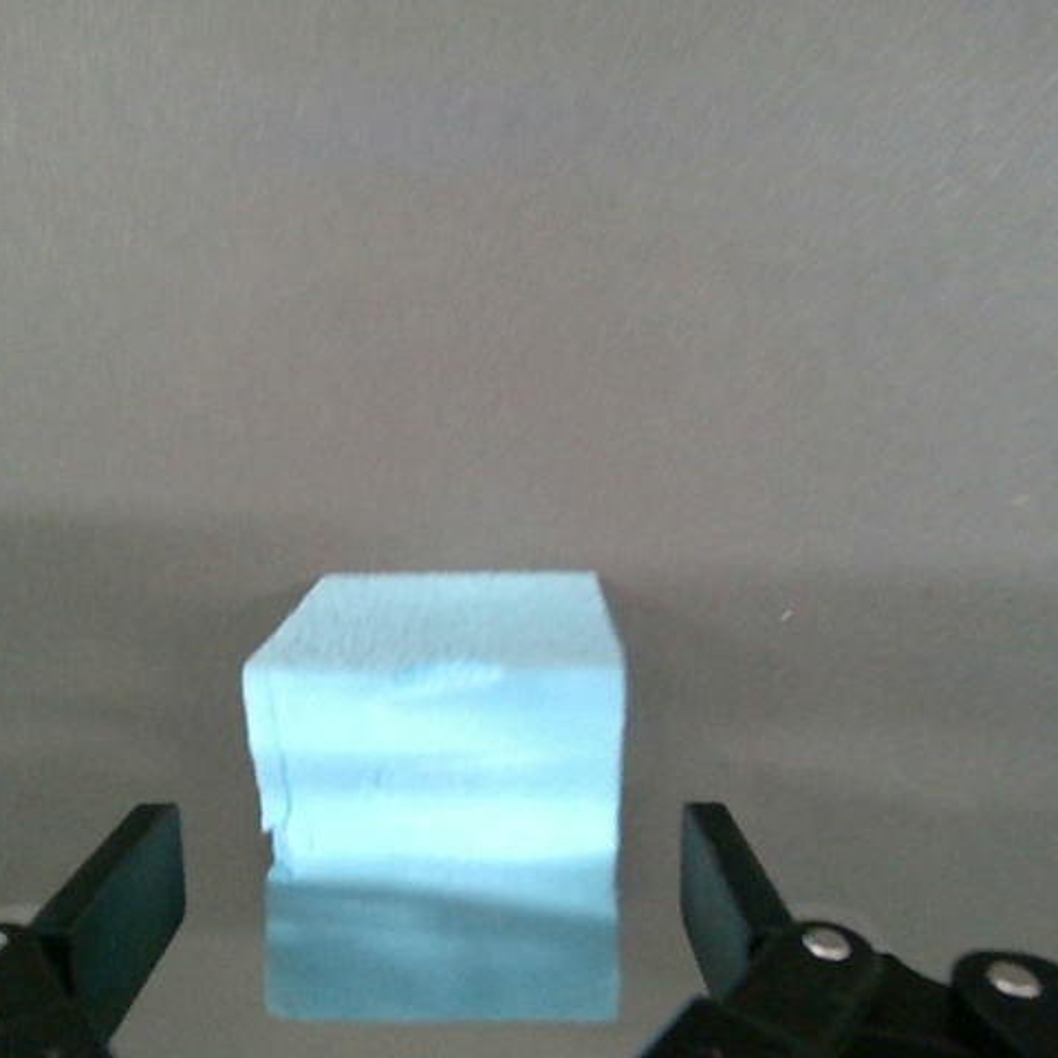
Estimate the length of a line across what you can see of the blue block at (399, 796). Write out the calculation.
Actual size ≈ 5.5 cm
Opposite edges: (261, 796), (618, 796)
Size in the image = 618 - 261 = 357 px
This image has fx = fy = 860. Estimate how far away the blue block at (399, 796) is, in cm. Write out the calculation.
Distance from the camera = focal length × actual size / size in the image = 860 × 5.5 / 357 = 13.2 cm
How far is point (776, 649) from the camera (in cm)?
18.7
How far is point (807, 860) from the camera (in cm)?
19.6
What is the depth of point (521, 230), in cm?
17.1
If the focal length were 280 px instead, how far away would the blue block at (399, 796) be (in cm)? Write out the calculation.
Distance from the camera = focal length × actual size / size in the image = 280 × 5.5 / 357 = 4.3 cm
